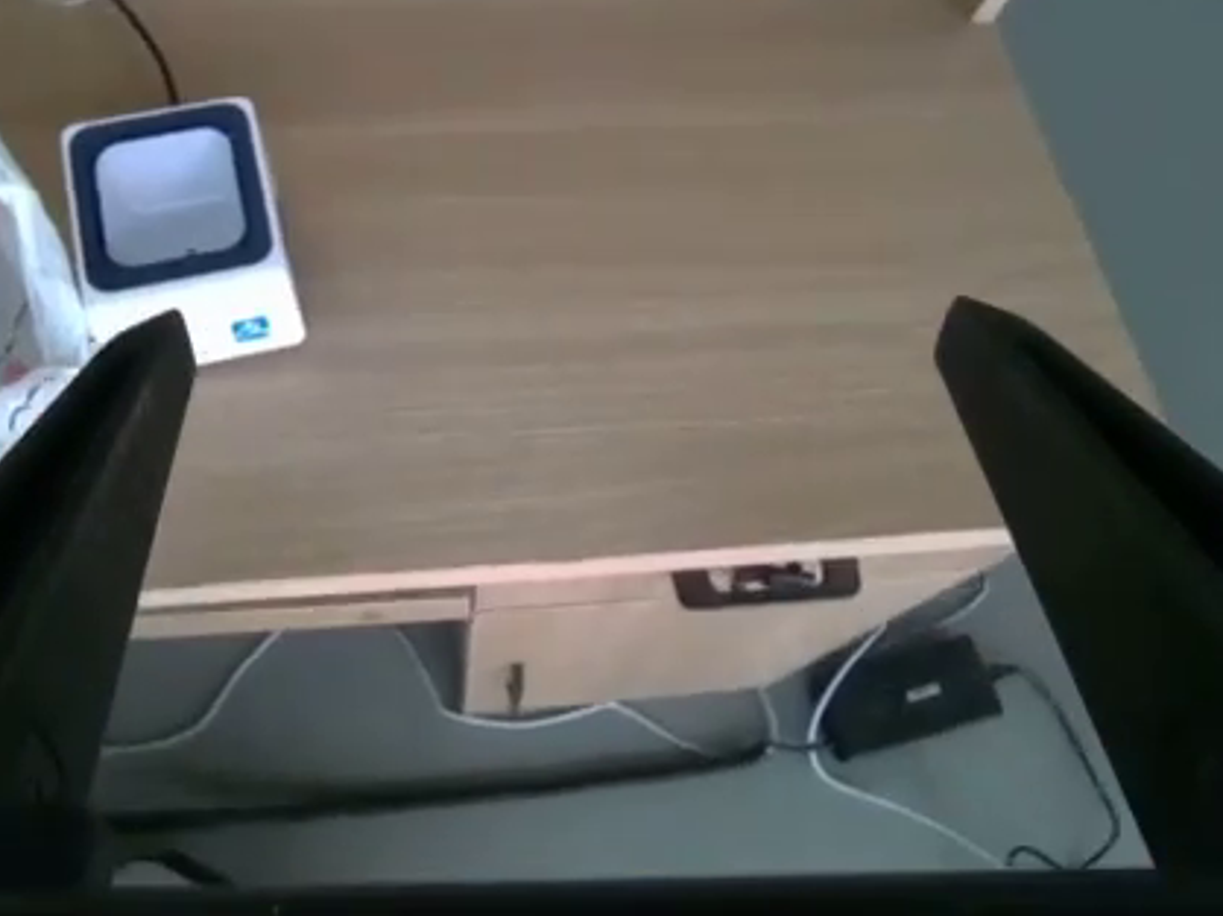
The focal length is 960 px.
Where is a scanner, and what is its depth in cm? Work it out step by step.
Location: (174, 215)
Edge pixels: (80, 258), (277, 212)
Span in pixels = √((277 - 80)² + (258 - 212)²) = 202 px
True span ≈ 9.4 cm
Distance = focal length · true span / span in pixels = 960 · 9.4 / 202 = 44.7 cm
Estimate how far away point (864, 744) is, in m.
1.136
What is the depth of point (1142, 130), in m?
1.578
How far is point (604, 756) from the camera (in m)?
1.130
